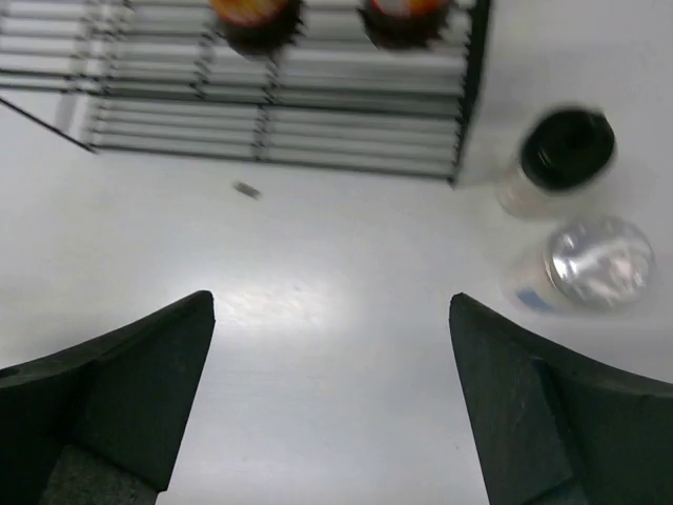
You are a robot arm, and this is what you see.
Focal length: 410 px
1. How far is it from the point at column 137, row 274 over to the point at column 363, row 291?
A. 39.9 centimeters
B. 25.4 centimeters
B. 25.4 centimeters
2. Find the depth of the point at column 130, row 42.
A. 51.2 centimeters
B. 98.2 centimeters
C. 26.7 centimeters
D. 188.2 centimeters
A. 51.2 centimeters
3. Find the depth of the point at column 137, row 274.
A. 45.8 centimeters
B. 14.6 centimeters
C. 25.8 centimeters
A. 45.8 centimeters
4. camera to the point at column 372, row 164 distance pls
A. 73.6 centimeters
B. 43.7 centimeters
B. 43.7 centimeters
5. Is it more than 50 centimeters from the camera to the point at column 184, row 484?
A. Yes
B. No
B. No
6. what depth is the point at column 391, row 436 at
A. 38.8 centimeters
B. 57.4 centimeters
A. 38.8 centimeters
